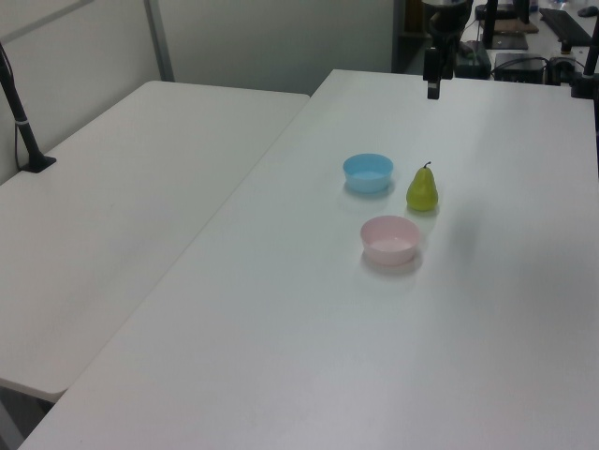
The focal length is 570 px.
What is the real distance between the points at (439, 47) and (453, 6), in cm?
7.1
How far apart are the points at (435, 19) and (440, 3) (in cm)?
3.2
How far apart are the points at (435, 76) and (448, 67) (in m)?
0.12
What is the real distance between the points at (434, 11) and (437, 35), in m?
0.04
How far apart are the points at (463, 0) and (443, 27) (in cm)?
5.4
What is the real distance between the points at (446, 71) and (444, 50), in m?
0.10
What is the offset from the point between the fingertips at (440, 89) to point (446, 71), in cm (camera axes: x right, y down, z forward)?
1.8, -4.0, 1.9
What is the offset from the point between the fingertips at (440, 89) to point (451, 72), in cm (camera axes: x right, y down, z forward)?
2.6, -3.7, 1.6
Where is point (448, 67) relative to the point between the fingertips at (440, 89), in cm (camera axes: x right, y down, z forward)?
2.0, -4.5, 1.3
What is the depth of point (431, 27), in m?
1.01
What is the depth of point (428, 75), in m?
1.05
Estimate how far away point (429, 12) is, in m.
1.00
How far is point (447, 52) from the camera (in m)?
1.03
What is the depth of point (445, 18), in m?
0.99
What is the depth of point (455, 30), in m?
1.00
